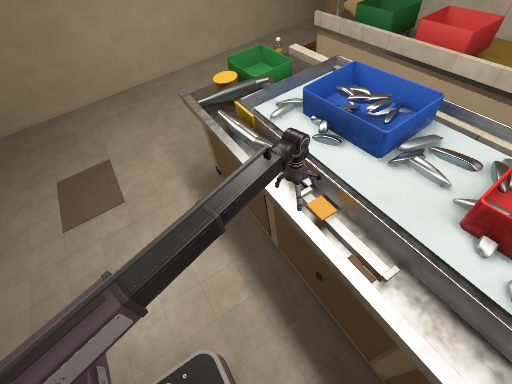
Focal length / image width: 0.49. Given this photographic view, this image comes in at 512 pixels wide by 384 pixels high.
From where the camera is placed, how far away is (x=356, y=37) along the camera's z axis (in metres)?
2.58

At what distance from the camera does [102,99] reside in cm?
406.8

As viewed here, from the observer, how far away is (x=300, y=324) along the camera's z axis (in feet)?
5.61

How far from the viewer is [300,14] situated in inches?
195.98

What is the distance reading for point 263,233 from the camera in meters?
2.18

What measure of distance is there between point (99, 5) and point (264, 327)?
4.27m

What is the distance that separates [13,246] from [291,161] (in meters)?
2.91

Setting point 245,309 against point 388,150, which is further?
point 245,309

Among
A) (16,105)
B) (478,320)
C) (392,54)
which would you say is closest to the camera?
(478,320)

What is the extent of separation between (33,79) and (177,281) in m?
3.57

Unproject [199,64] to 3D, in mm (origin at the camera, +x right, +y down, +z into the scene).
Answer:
(-959, -2165, 4432)

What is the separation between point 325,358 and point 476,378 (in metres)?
0.93

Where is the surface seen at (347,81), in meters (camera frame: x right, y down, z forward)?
(0.615, -0.742, 1.753)

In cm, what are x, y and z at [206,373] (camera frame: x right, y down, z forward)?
(-26.4, 96.6, 139.0)

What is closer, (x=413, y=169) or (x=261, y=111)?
(x=413, y=169)

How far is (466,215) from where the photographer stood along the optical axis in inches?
39.78

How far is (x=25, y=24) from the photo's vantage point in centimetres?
315.6

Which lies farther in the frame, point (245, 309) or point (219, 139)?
point (245, 309)

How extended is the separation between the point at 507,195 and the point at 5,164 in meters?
4.76

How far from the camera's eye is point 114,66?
3903 millimetres

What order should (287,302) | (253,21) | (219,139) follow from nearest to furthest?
(219,139), (287,302), (253,21)

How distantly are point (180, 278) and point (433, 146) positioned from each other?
1.88m

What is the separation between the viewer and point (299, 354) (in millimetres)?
1604
